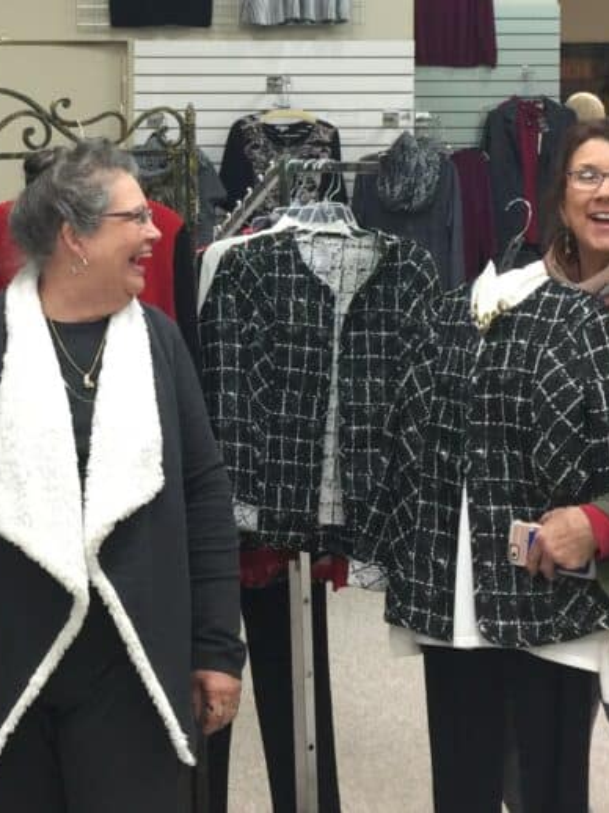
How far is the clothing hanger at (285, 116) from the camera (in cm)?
763.3
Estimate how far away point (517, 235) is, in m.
3.332
